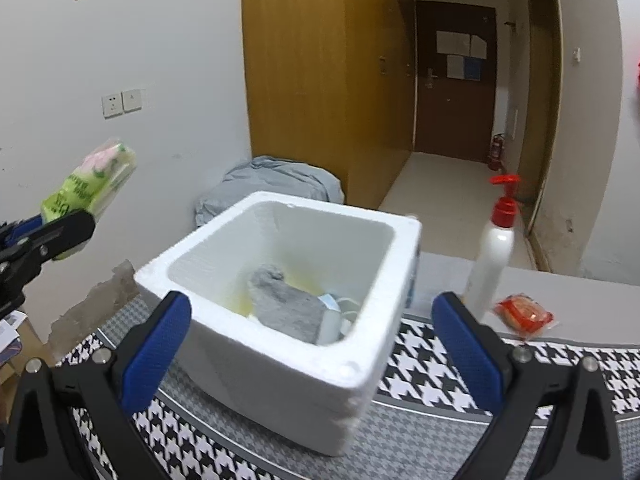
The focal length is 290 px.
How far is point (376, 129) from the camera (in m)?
1.836
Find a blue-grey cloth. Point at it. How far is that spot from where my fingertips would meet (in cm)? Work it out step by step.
Where the fingertips would meet: at (313, 289), depth ≈ 12.9 cm
Blue-grey cloth: at (267, 173), depth ≈ 149.5 cm
Forward = object depth - fingertip depth = 149.5 - 12.9 = 136.6 cm
Right of the fingertips ≈ -23.0 cm
Down from the fingertips ≈ -22.8 cm
Straight-line distance = √(forward² + right² + down²) = √(136.6² + (-23.0)² + (-22.8)²) = 140.4 cm
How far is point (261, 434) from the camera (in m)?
0.213
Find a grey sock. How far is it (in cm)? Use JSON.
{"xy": [285, 309], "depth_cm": 27.5}
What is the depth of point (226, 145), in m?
1.461
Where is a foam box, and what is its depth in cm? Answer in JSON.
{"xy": [311, 394], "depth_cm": 13.2}
